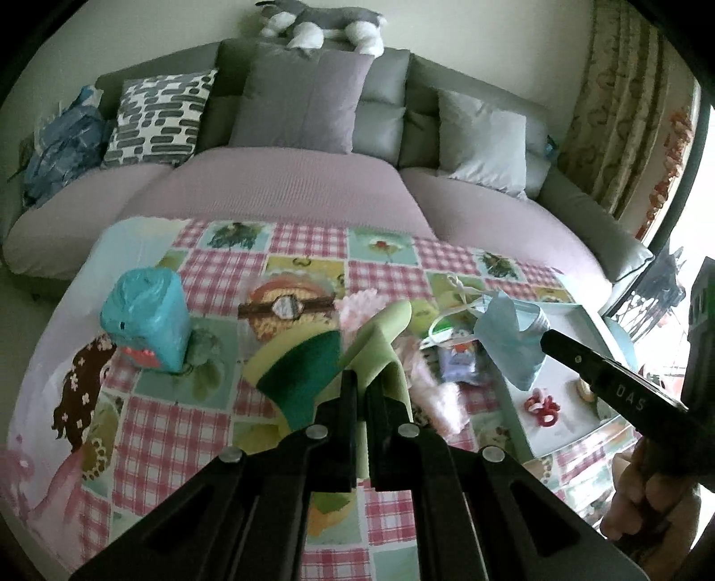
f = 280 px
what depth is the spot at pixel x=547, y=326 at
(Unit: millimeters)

167

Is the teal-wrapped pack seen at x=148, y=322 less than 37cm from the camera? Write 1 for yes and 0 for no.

1

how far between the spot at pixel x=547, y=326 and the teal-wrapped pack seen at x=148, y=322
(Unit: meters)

0.316

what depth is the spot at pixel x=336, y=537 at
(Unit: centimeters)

16.7

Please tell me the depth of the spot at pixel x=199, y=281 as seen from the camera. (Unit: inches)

12.8

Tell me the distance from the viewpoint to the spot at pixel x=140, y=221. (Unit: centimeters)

39.3

